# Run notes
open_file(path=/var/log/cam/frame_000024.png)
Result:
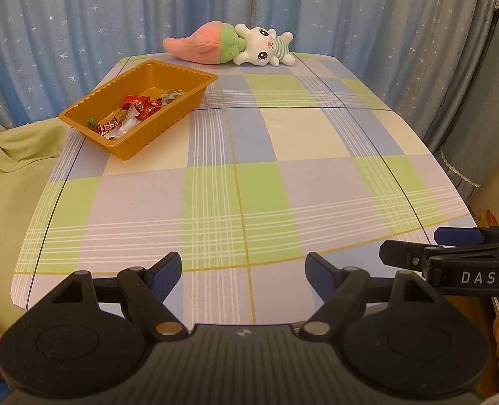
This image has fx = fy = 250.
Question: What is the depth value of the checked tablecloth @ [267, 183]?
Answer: 37.7cm

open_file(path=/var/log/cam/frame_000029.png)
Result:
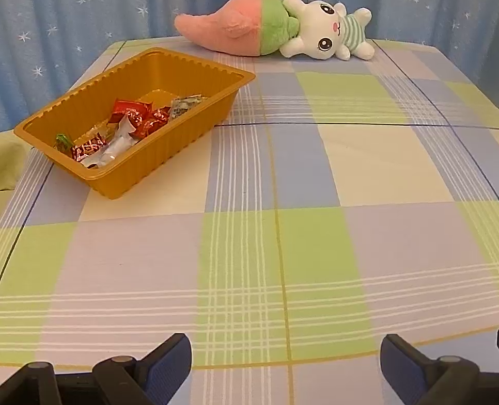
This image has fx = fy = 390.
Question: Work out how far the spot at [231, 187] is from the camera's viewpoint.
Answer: 43.6cm

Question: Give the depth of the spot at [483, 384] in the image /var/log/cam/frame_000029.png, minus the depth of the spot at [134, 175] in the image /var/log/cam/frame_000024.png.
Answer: -29.3cm

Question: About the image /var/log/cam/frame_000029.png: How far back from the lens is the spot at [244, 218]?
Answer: 40.0cm

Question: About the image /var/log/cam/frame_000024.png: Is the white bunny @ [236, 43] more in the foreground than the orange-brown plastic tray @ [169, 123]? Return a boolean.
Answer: false

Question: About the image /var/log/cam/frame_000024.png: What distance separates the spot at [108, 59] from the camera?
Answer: 74.5cm

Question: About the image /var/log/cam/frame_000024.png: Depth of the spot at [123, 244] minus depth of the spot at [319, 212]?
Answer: -5.7cm

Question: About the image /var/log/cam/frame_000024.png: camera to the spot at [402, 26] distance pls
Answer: 70.4cm

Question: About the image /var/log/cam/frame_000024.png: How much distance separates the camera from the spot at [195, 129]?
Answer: 45.2cm

